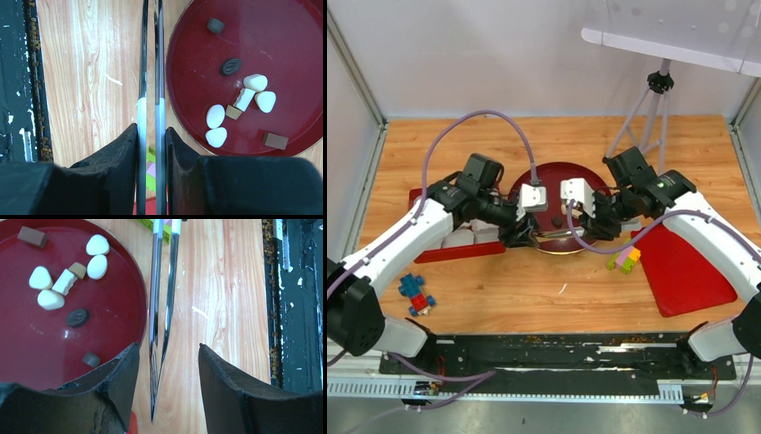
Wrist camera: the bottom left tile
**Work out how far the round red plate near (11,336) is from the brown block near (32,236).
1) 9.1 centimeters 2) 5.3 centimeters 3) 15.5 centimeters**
3)

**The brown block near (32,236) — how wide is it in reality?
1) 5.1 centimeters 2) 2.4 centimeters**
2)

